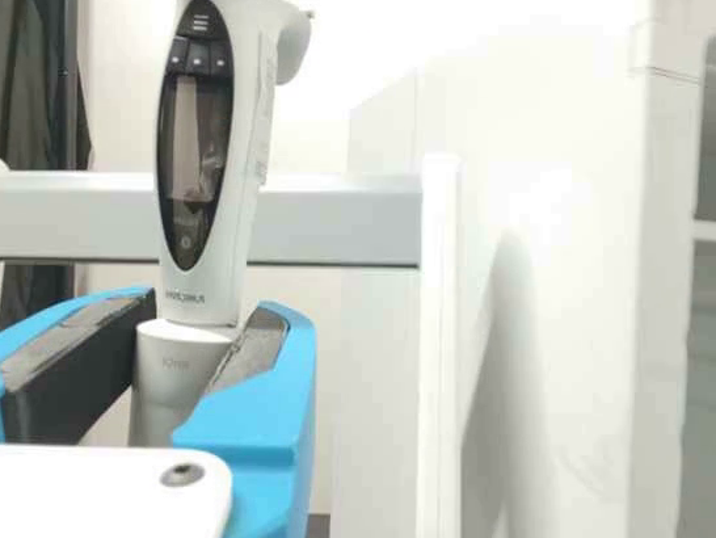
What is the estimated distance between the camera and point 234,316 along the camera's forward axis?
0.419 ft

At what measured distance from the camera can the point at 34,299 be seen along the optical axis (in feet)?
3.646

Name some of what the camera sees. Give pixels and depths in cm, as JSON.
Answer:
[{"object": "white stand", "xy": [337, 221], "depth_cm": 30.4}, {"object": "pipette", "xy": [211, 148], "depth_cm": 11.6}]

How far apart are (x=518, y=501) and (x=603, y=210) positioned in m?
0.163

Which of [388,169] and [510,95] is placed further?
[388,169]

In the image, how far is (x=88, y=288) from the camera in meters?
1.159

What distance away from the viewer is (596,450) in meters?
0.262

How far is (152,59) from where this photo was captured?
116.6 centimetres

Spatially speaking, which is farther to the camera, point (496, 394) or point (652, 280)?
point (496, 394)

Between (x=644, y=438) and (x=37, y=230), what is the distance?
32.8 cm

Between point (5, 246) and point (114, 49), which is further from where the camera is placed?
point (114, 49)

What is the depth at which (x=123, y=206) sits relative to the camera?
322 millimetres

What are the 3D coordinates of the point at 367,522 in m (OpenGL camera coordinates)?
(0.008, -0.206, -0.468)

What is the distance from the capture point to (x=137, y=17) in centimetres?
117.0

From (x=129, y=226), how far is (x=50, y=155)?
0.969 metres

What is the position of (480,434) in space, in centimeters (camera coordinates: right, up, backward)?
(7.4, -10.1, -34.7)

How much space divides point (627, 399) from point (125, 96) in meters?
1.166

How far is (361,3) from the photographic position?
41.95 inches
